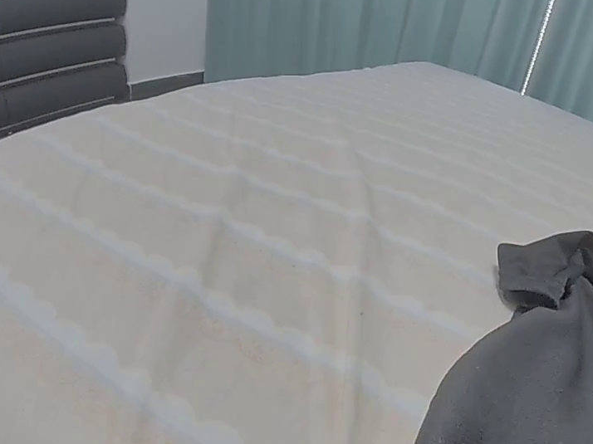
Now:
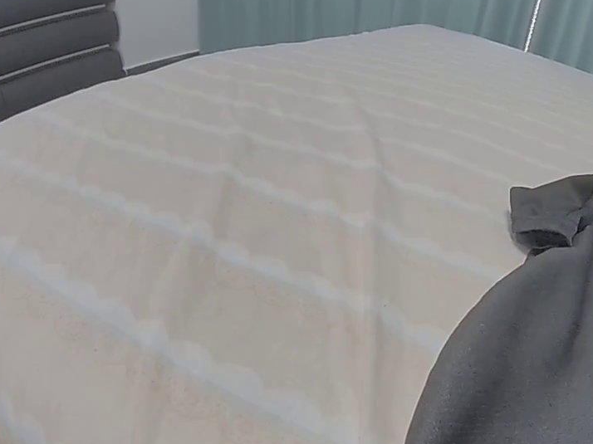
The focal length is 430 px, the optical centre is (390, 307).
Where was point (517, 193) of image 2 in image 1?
[504, 250]
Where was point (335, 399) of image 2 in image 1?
out of view
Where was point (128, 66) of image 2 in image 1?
[132, 82]
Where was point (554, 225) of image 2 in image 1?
[541, 286]
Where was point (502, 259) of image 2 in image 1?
[484, 319]
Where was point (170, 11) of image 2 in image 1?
[178, 29]
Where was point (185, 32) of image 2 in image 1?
[192, 52]
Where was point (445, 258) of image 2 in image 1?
[428, 317]
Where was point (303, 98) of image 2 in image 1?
[300, 138]
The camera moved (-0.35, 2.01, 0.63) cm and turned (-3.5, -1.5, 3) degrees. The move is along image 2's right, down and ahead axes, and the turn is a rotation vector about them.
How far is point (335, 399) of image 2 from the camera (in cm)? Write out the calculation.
Match in image 1: out of view, so can't triangulate
Estimated depth ~ 19.3 cm
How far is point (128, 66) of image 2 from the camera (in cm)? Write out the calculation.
Match in image 1: (132, 82)
Lens distortion: too large to triangulate
Estimated depth ~ 168.2 cm
